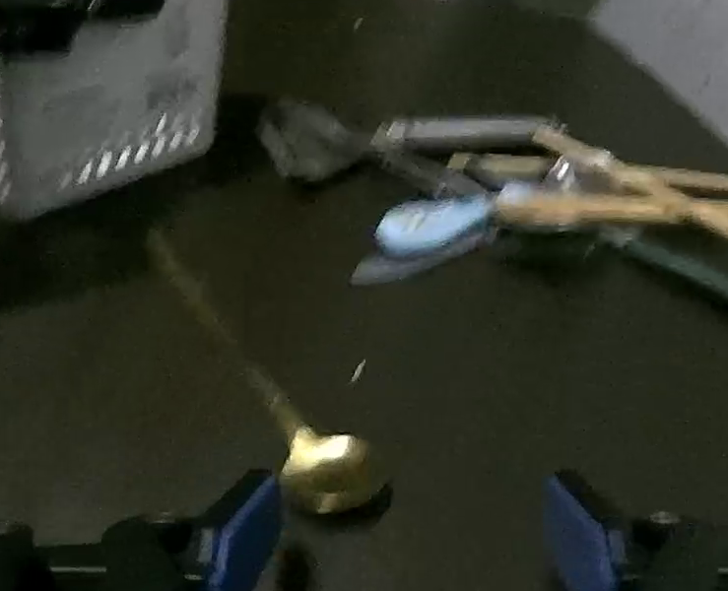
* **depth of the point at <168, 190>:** 31.4 centimeters
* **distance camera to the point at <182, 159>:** 33.2 centimeters
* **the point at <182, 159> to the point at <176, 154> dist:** 0.6 centimeters
